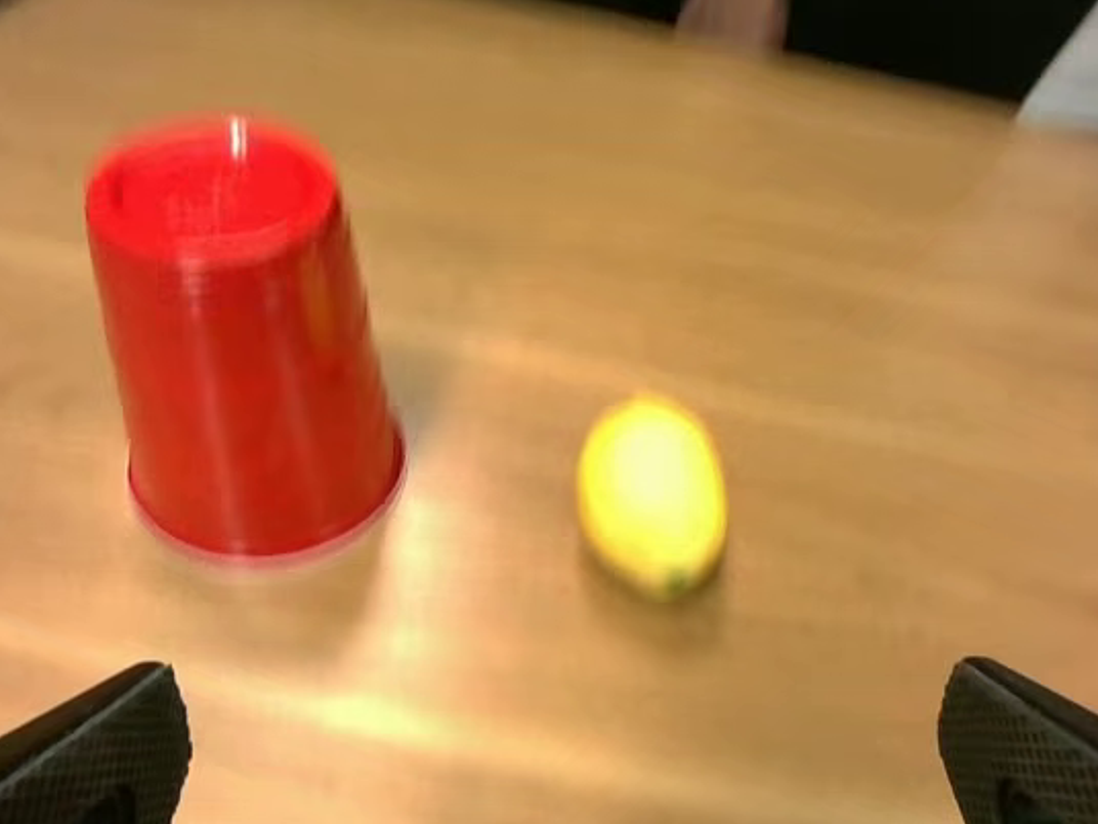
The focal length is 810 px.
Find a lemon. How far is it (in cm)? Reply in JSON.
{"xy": [652, 490], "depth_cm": 24.9}
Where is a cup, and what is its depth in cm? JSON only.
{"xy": [255, 406], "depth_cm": 21.9}
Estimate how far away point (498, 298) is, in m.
0.36
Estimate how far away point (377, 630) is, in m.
0.25
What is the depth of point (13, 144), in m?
0.39
